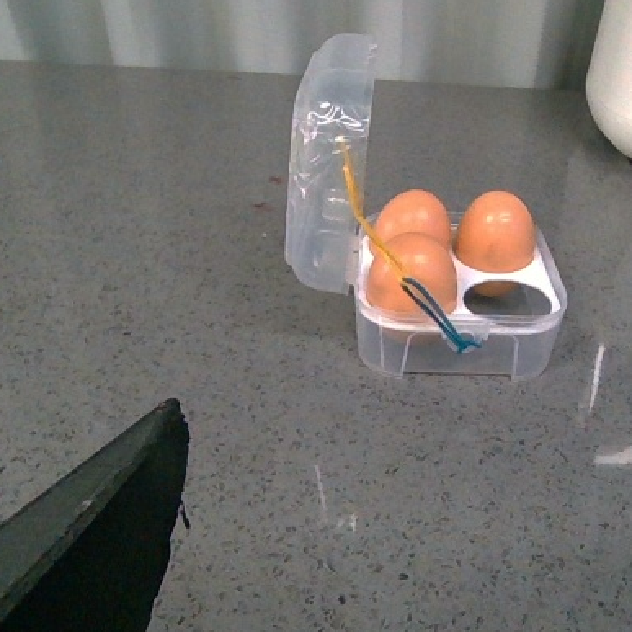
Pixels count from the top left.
Lining my fingers up with the box near (x=513, y=327) takes a sideways move of 44 mm to the right.
With respect to the fingers, the smooth orange-brown egg near (x=495, y=232) is located on the right.
